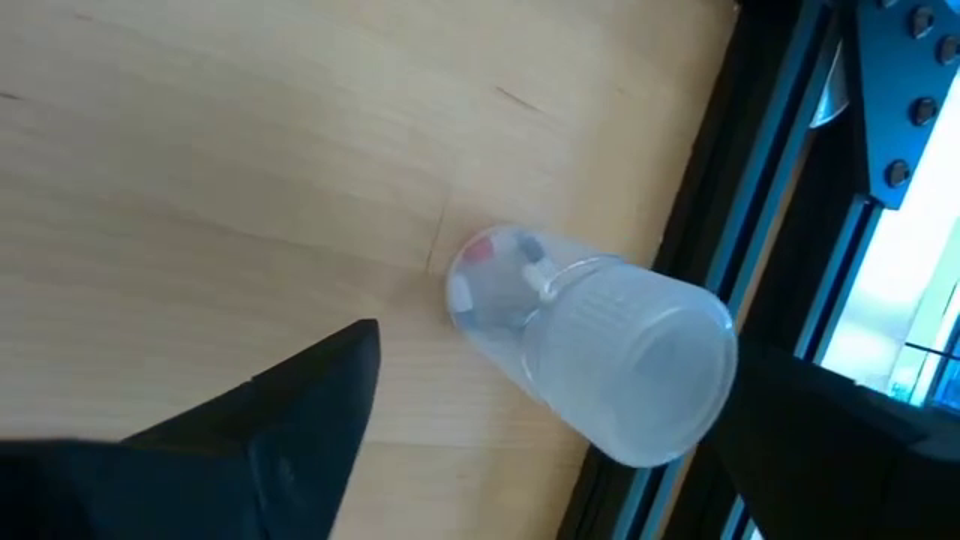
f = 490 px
Prompt: Sideways and up-down adjustment to point the claw at the black frame rail?
Response: 67 mm right and 25 mm up.

Prompt: How much do the fingers need to go left or right to get in line with the white cap?
Response: 10 mm right.

Prompt: gripper pushed 30 mm where it points... still short of the black frame rail?
Response: Yes.

Prompt: Find the distance between the white cap and the camera.
Response: Approx. 83 mm.

